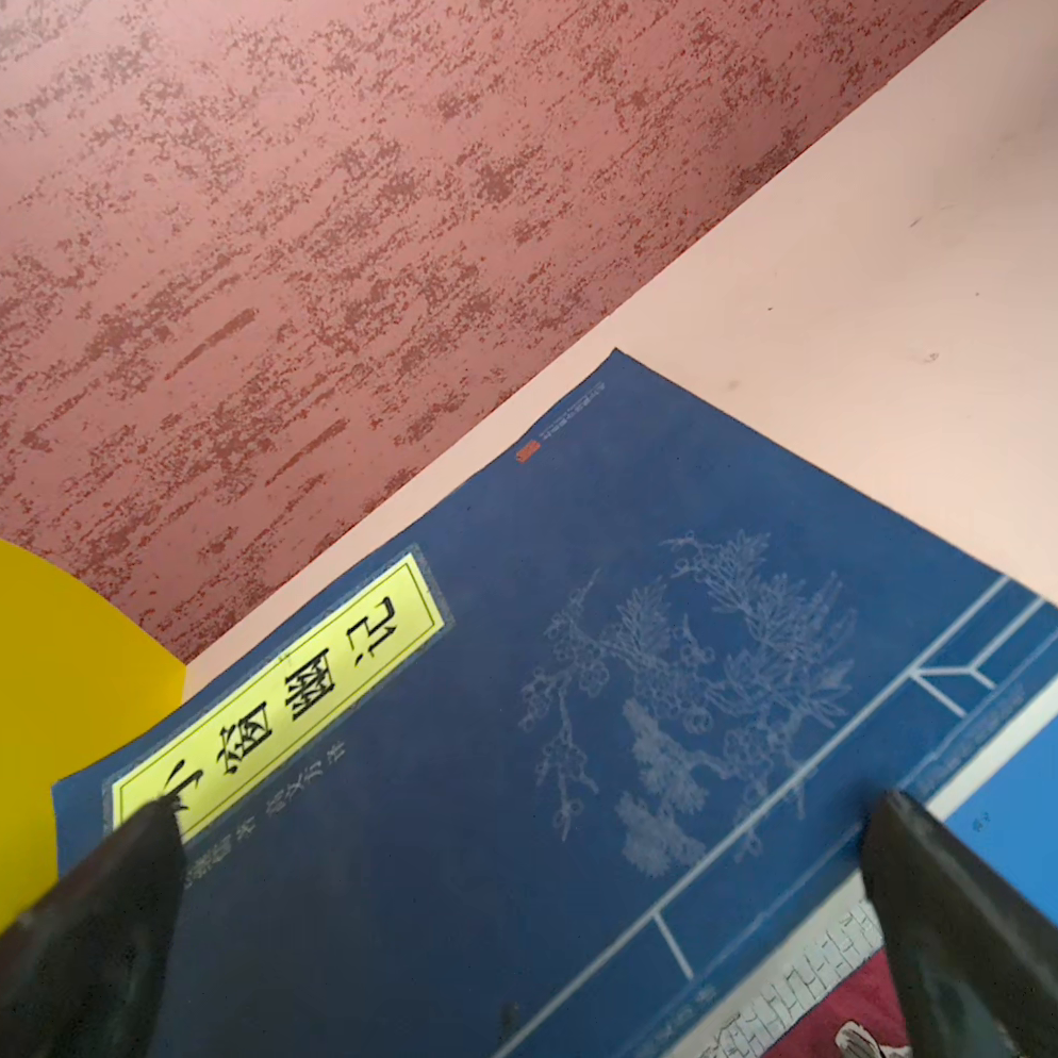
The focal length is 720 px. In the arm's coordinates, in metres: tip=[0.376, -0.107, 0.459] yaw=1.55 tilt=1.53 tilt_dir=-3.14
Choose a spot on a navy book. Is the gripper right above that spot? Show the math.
Navy book: at (527, 787)
Where the gripper would land: (589, 914)
Offset right in the picture ≈ -0.007 m
Offset up in the picture ≈ 0.020 m
Picture right, in the arm's axes = (cos(yaw), sin(yaw)) = (cos(1.55), sin(1.55)) = (0.021, 1.000)
Picture up, in the arm's axes = (-sin(yaw), cos(yaw)) = (-1.000, 0.021)
Move = offset right * picture right + offset up * picture up = -0.007 * (0.021, 1.000) + 0.020 * (-1.000, 0.021) = (-0.020, -0.007) m
Goal = tip + move = (0.376, -0.107) + (-0.020, -0.007) = (0.356, -0.114) m
Distance to move = sqrt((-0.020)^2 + (-0.007)^2) = 0.021 m
Lined up (within 0.02 m)? 0.021 >= 0.02, so no
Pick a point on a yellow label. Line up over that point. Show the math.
Yellow label: at (357, 645)
Where the gripper would land: (589, 914)
Offset right in the picture ≈ -0.047 m
Offset up in the picture ≈ 0.064 m
Picture right, in the arm's axes = (cos(yaw), sin(yaw)) = (cos(1.55), sin(1.55)) = (0.021, 1.000)
Picture up, in the arm's axes = (-sin(yaw), cos(yaw)) = (-1.000, 0.021)
Move = offset right * picture right + offset up * picture up = -0.047 * (0.021, 1.000) + 0.064 * (-1.000, 0.021) = (-0.065, -0.046) m
Goal = tip + move = (0.376, -0.107) + (-0.065, -0.046) = (0.311, -0.153) m
Distance to move = sqrt((-0.065)^2 + (-0.046)^2) = 0.080 m
Lined up already (within 0.02 m)? 0.080 >= 0.02, so no
